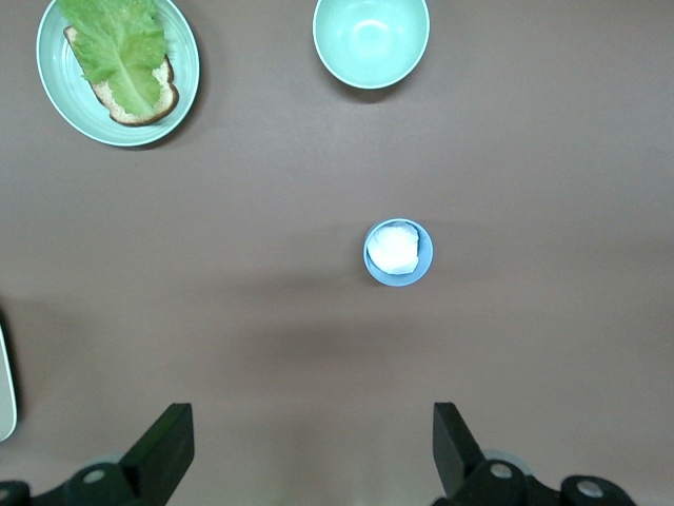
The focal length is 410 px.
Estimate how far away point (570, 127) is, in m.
0.541
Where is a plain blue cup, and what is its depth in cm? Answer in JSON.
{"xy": [394, 279], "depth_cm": 52.4}
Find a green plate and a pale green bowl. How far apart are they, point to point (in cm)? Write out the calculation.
Green plate: pixel (71, 95), depth ≈ 51.9 cm
Pale green bowl: pixel (371, 42), depth ≈ 51.2 cm
Gap in the image plane ≈ 39.0 cm
Depth gap = 51.9 - 51.2 = 0.7 cm
Total distance = √(gap in the image plane² + depth gap²) = √(39.0² + 0.7²) = 39.0 cm
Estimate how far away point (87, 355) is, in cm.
59.7
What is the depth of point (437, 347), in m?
0.597
